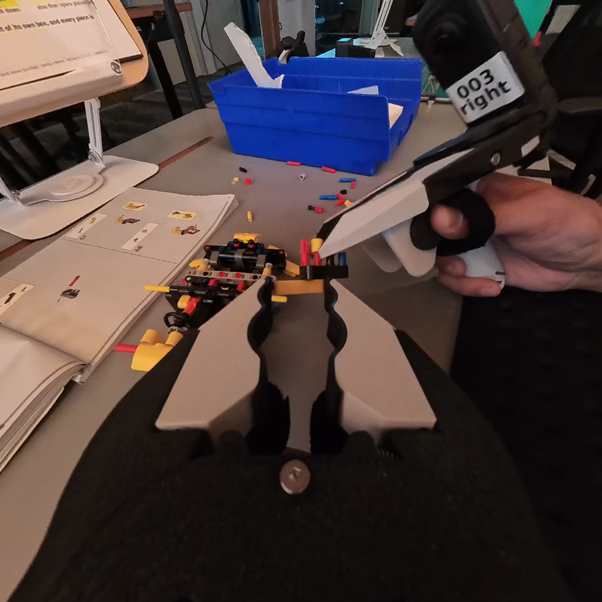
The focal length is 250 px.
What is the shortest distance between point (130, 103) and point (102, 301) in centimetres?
404.6

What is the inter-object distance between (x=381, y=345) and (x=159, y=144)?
2.067 ft

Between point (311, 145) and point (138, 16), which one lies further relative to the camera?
point (138, 16)

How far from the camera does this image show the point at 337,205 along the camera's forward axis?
340mm

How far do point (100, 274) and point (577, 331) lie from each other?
435mm

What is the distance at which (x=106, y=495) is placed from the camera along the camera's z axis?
5.0 cm

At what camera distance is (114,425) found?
0.062 m

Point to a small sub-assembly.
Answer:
(320,272)

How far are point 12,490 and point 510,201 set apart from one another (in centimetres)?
35.9

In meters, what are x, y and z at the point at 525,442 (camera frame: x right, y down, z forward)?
(0.128, 0.081, 0.145)

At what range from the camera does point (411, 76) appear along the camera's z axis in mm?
425

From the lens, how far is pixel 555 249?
15.7 cm

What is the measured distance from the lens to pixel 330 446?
16.6 cm

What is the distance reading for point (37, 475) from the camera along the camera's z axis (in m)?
0.165

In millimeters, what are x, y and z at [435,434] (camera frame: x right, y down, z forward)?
(33, 32, 61)

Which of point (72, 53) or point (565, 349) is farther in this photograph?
point (72, 53)

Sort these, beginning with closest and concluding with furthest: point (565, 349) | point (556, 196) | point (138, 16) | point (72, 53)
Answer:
1. point (556, 196)
2. point (565, 349)
3. point (72, 53)
4. point (138, 16)

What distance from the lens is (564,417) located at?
0.151 m
